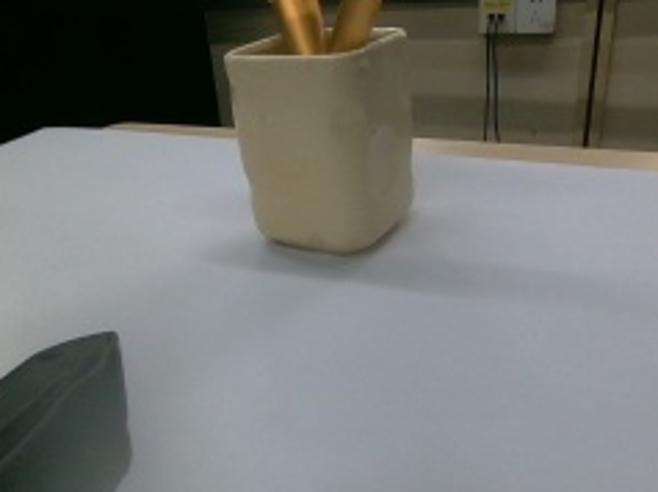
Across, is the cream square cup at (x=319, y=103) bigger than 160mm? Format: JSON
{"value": false}
